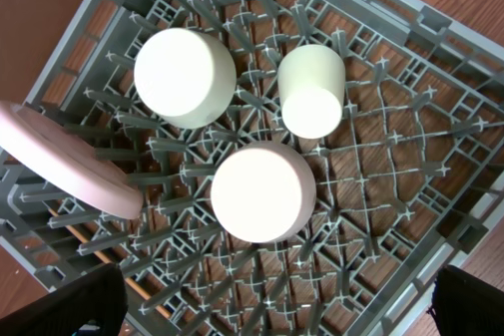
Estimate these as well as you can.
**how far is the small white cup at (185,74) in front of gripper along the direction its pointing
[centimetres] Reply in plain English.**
29.1 centimeters more.

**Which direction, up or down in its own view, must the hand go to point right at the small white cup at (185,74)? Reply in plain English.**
Up, in its own frame.

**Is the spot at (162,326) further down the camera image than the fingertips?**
Yes.

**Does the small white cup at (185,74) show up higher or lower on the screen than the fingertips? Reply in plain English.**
In the photo, the small white cup at (185,74) appears higher than the fingertips.

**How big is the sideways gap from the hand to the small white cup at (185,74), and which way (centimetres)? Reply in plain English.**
10.5 centimeters left, more or less.

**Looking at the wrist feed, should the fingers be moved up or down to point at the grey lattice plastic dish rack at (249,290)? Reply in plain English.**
It's down.

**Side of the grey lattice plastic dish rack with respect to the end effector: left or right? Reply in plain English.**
left

